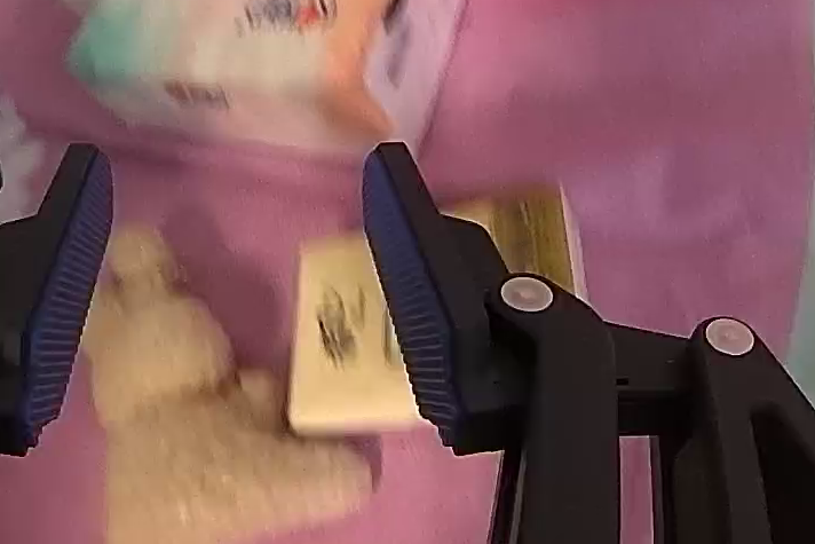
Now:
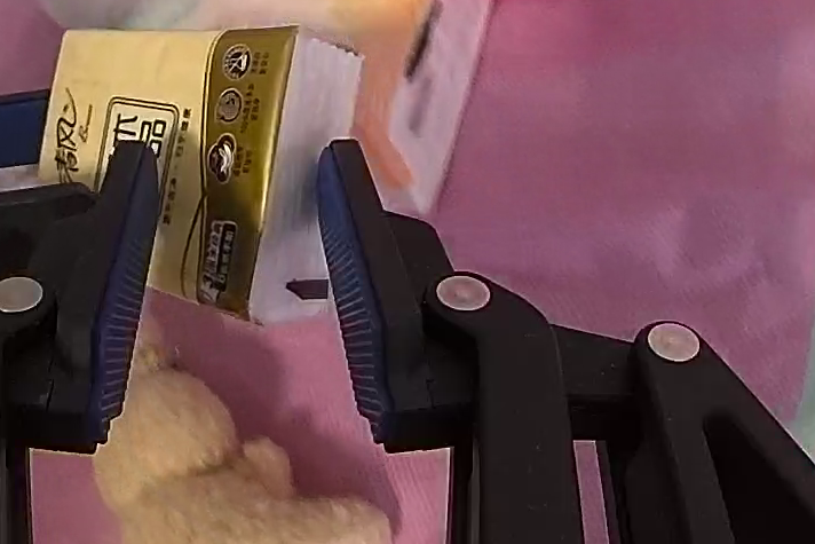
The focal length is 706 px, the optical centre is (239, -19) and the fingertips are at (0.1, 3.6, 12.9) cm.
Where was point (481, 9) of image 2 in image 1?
out of view
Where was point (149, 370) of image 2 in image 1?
[153, 292]
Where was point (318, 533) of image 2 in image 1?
[296, 471]
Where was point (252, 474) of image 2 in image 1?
[242, 403]
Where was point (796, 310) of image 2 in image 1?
[782, 259]
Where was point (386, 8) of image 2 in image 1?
out of view
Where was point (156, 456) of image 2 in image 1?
[151, 377]
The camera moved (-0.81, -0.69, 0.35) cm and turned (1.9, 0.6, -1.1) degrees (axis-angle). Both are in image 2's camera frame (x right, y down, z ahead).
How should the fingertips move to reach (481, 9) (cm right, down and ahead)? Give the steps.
Match in image 1: out of view, so can't triangulate
Depth ≈ 23.4 cm
Right of the camera ≈ 8.4 cm
Down from the camera ≈ 1.0 cm
From the fingertips = (right, down, depth) - fingertips = (8.4, 1.0, 23.4) - (0.1, 3.6, 12.9) = (8.3, -2.6, 10.5) cm
Between the fingers? no
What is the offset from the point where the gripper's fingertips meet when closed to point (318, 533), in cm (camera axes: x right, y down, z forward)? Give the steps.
Match in image 1: (296, 471)
Lens distortion: too large to triangulate
Depth ≈ 12.7 cm
Right of the camera ≈ 1.8 cm
Down from the camera ≈ 12.9 cm
From the fingertips = (right, down, depth) - fingertips = (1.8, 12.9, 12.7) - (0.1, 3.6, 12.9) = (1.7, 9.3, -0.2) cm
Between the fingers? no
